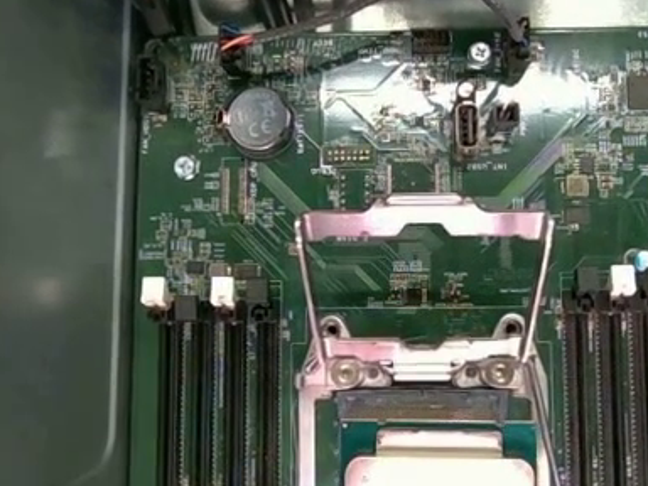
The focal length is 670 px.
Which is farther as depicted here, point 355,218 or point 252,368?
point 252,368

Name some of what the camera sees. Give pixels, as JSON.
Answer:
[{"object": "cpu cover", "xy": [424, 221]}]

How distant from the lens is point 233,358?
8.20 inches

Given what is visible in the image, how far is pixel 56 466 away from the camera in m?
0.179

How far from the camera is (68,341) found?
18.5 cm

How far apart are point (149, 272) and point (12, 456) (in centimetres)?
7.1

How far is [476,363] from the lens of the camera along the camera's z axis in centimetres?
19.7

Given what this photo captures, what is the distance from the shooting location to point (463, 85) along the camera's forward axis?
0.199 m

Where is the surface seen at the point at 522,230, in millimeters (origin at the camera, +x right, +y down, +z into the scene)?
(47, -3, 154)

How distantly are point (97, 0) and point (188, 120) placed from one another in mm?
44

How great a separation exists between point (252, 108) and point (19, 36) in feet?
0.227

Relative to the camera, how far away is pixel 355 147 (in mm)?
212

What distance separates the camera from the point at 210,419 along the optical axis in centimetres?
20.8

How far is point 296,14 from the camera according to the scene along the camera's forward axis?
235 millimetres

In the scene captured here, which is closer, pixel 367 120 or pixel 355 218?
pixel 355 218

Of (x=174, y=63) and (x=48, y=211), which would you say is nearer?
(x=48, y=211)

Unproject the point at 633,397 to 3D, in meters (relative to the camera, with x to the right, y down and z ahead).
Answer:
(0.092, 0.046, 0.190)

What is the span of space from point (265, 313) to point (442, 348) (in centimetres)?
5.4
